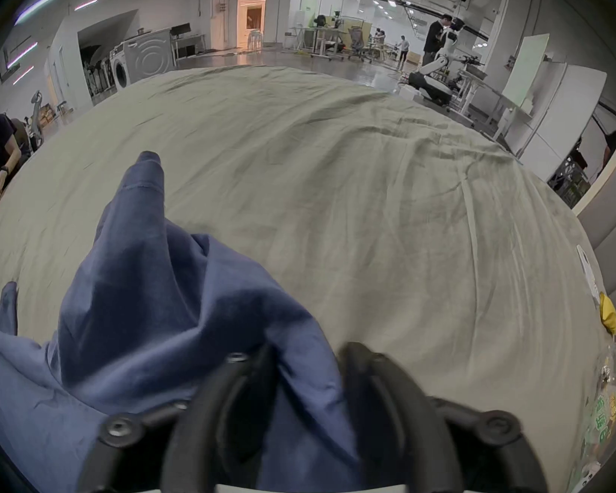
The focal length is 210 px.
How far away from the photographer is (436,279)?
5.31 inches

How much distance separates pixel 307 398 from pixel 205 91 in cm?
49.8

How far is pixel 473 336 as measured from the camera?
0.111 m

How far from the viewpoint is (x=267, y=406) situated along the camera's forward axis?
0.083 meters

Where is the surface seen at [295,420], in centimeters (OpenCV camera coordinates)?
(-0.7, 8.6, 8.2)

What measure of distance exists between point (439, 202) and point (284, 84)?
1.239ft

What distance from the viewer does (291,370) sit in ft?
0.306

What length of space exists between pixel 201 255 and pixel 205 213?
1.58 inches

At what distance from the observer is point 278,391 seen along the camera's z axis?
0.091 meters

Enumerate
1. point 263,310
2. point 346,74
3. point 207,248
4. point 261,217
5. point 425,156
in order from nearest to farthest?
point 263,310, point 207,248, point 261,217, point 425,156, point 346,74

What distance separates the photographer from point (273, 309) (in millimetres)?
103

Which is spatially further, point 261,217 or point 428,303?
point 261,217

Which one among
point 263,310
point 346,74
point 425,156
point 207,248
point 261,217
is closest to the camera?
point 263,310

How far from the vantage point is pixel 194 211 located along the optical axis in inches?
5.79

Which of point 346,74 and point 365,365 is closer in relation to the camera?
point 365,365

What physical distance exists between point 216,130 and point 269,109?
88 millimetres

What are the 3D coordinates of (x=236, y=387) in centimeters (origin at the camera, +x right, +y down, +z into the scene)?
(-2.8, 5.3, 6.6)

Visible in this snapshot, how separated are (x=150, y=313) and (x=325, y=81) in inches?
21.01

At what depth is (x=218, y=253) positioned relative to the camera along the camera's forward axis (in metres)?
0.117

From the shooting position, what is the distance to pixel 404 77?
3150 mm

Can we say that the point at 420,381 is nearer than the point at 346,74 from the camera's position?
Yes

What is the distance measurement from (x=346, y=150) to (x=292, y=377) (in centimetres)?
21.1

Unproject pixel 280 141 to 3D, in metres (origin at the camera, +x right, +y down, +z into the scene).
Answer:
(-0.030, -0.112, 0.210)
